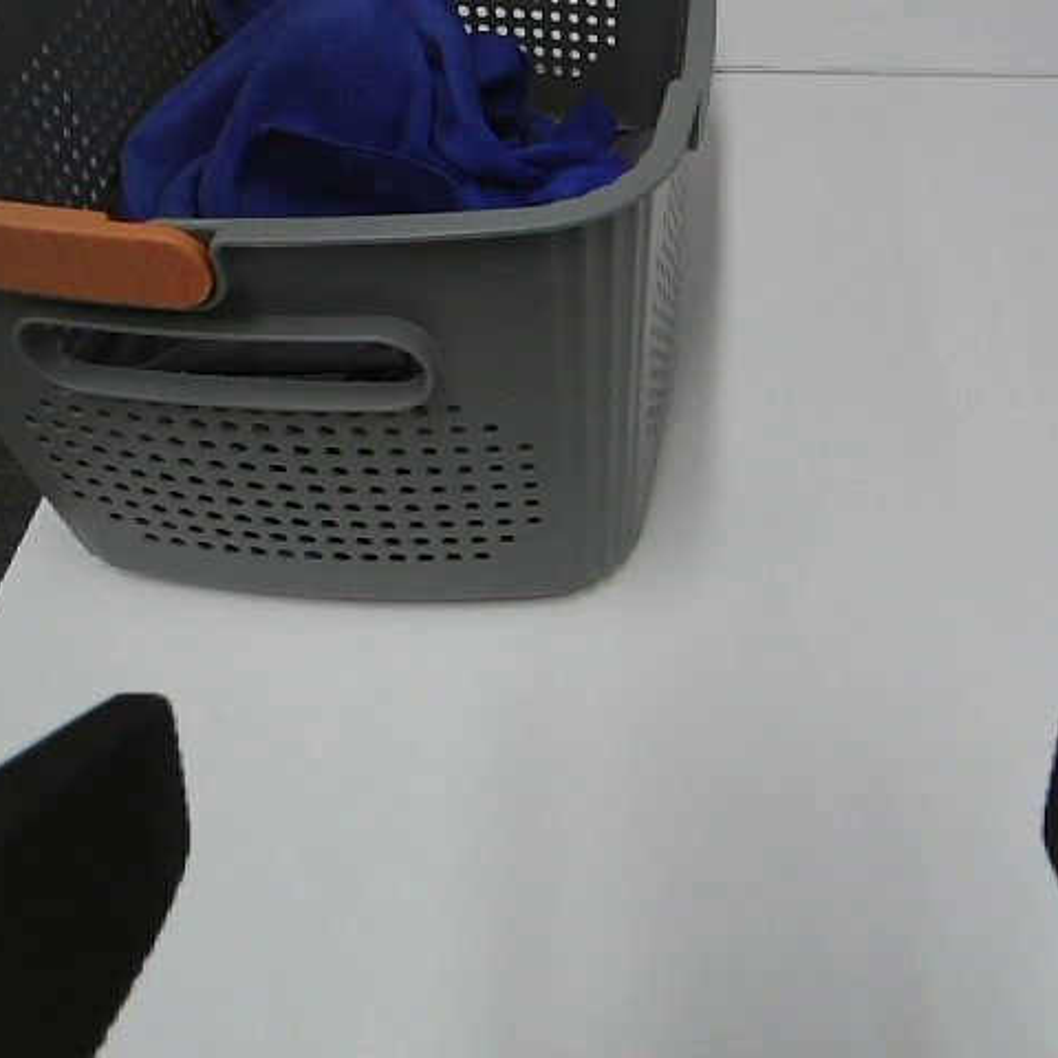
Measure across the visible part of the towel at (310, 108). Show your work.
True size ≈ 22.0 cm
Edges: (149, 110), (603, 105)
Size in pixels = √((603 - 149)² + (110 - 105)²) = 454 px
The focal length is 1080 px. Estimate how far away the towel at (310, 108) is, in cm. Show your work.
Distance = focal length · true size / size in pixels = 1080 · 22.0 / 454 = 52.3 cm
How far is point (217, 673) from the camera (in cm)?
41.0
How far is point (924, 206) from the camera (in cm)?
59.5
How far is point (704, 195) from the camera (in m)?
0.603
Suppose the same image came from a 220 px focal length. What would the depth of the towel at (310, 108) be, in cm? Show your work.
Distance = focal length · true size / size in pixels = 220 · 22.0 / 454 = 10.7 cm
